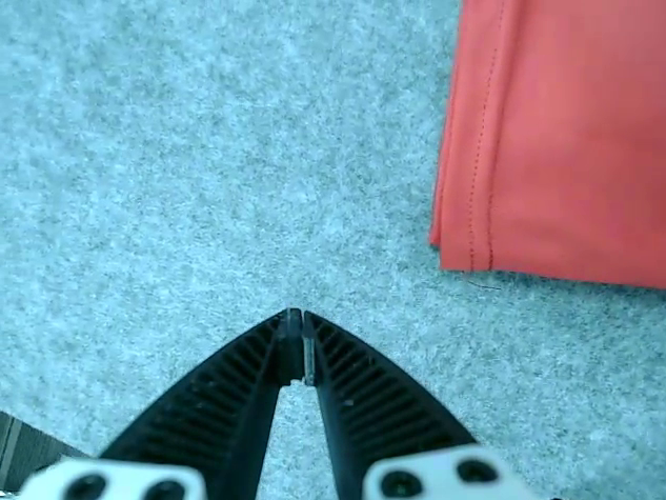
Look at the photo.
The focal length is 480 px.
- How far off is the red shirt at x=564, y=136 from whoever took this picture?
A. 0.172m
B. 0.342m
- A. 0.172m
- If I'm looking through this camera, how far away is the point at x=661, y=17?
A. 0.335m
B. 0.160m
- B. 0.160m
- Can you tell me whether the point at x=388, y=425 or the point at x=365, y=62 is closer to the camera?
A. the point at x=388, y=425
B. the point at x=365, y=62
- A. the point at x=388, y=425
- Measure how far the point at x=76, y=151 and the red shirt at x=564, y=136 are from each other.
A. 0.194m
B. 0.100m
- A. 0.194m
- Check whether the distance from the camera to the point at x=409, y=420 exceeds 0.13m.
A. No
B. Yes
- A. No
